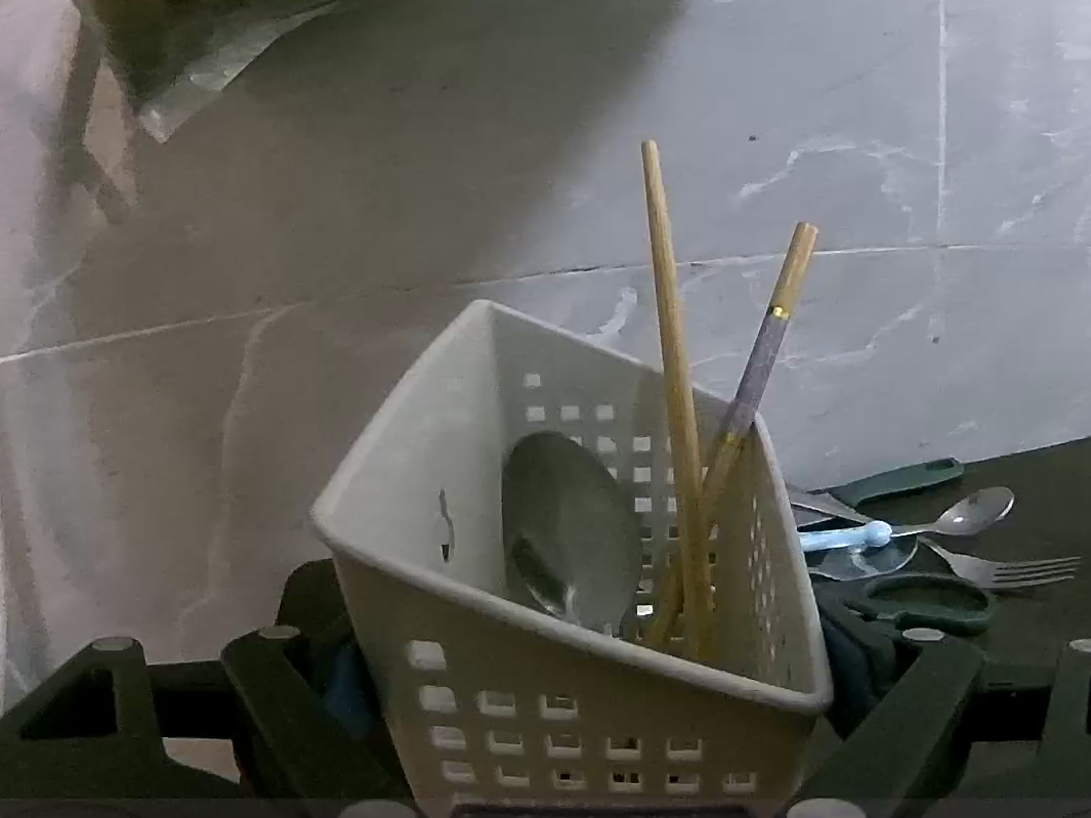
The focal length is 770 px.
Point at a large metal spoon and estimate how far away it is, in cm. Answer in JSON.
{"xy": [568, 539], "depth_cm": 19.2}
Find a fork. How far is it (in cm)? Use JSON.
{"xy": [1015, 573], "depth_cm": 34.3}
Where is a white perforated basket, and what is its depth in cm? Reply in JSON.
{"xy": [595, 722], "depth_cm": 10.7}
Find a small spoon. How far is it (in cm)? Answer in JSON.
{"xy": [967, 514], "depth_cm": 38.5}
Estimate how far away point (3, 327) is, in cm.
30.8
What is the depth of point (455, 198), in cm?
33.6
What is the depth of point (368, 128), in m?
0.32
